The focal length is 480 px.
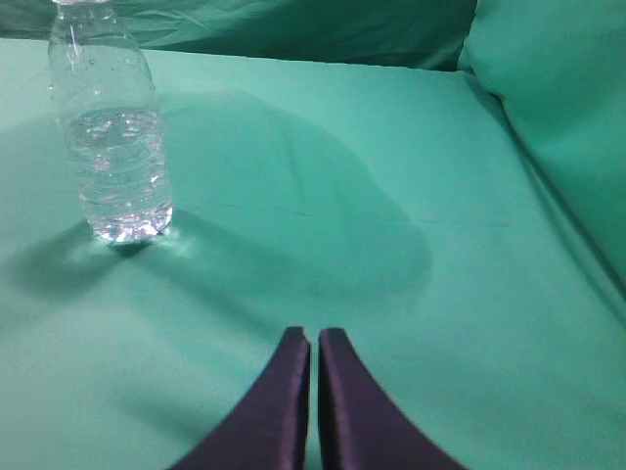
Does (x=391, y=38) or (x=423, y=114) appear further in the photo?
(x=391, y=38)

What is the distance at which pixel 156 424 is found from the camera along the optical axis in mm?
246

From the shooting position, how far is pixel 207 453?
2.65 inches

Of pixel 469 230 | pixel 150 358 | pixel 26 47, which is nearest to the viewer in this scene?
pixel 150 358

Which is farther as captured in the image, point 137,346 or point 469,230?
point 469,230

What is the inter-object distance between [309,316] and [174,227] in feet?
0.435

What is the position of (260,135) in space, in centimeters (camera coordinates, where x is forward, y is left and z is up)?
(48.5, 5.5, 8.3)

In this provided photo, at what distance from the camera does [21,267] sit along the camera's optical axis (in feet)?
1.069

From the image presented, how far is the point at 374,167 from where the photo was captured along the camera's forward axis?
45.0 cm

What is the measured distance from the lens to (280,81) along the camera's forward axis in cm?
59.6

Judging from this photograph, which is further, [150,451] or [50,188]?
[50,188]

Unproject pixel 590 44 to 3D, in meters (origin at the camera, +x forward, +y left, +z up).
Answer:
(0.390, -0.222, 0.140)

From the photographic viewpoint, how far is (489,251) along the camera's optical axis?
36.5cm

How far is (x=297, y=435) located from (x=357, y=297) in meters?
0.248

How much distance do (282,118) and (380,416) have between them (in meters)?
0.461

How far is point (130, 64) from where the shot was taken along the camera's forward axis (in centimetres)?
28.6

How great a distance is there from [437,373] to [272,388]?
0.217 m

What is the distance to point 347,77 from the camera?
0.617m

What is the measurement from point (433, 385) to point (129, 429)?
164 mm

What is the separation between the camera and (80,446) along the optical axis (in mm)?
235

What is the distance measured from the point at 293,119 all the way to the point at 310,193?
136 mm

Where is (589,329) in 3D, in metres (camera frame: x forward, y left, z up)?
(0.310, -0.176, -0.071)

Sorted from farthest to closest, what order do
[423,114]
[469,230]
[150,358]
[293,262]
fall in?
[423,114] > [469,230] > [293,262] > [150,358]
